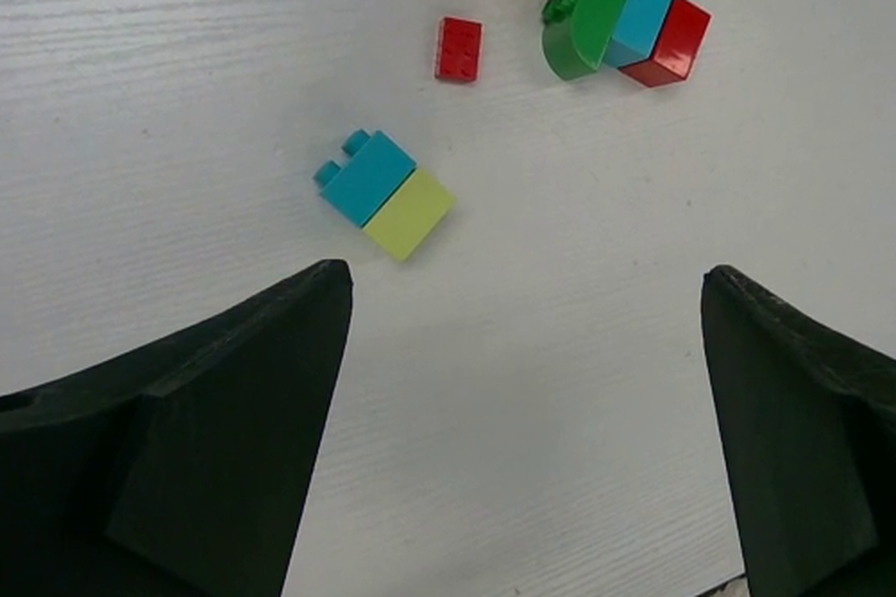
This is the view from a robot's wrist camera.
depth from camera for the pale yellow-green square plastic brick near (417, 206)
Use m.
approximately 0.256 m
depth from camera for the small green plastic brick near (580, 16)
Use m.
approximately 0.277 m
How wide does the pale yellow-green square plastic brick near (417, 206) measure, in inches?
approximately 0.7 in
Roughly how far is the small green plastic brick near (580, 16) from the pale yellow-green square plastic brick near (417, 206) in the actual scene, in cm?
approximately 9.8 cm
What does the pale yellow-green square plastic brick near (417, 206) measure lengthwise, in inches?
approximately 1.2 in
